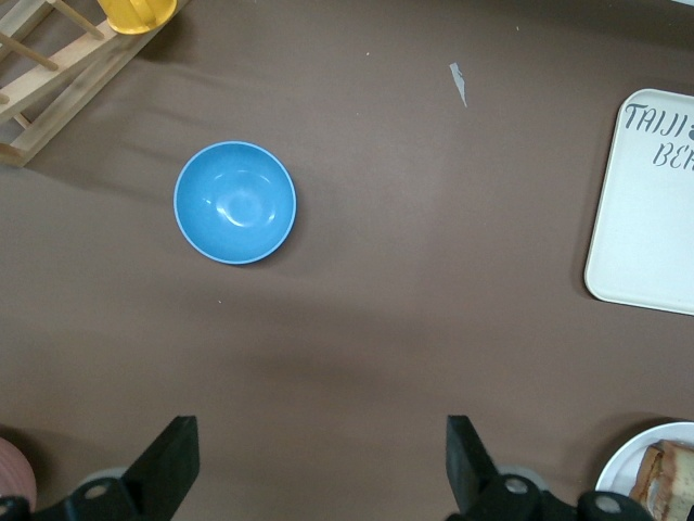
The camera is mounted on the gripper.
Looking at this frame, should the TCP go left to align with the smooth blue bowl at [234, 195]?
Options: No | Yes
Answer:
Yes
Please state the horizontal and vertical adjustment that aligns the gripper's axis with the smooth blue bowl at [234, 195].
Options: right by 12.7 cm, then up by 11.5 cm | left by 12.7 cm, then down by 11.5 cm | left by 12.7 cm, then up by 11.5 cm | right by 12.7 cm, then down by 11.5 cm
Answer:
left by 12.7 cm, then up by 11.5 cm
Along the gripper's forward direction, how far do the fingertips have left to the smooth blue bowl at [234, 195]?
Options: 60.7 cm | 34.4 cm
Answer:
34.4 cm
